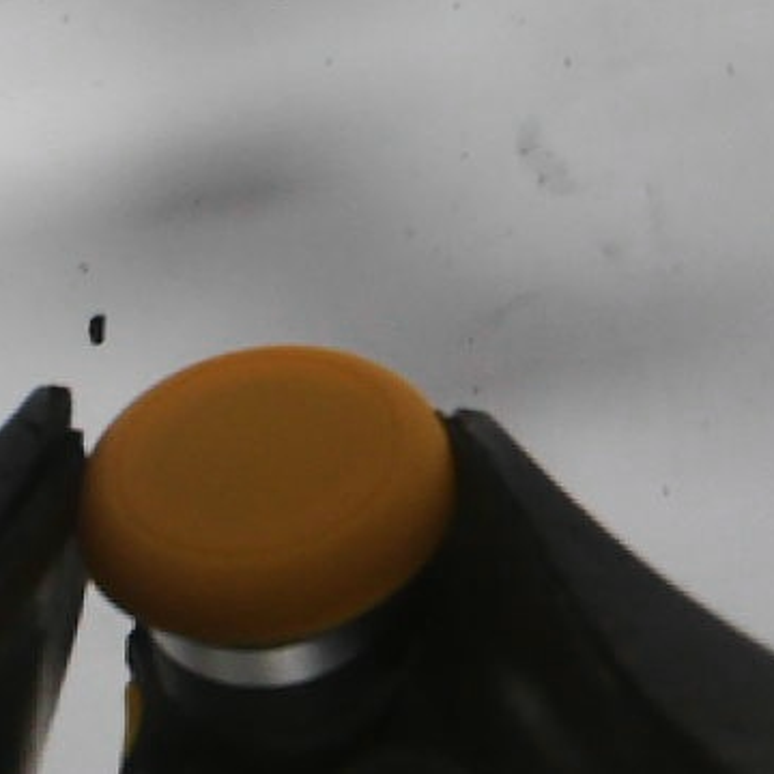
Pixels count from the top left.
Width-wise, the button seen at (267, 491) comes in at 37 millimeters.
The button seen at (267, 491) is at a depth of 101 millimeters.
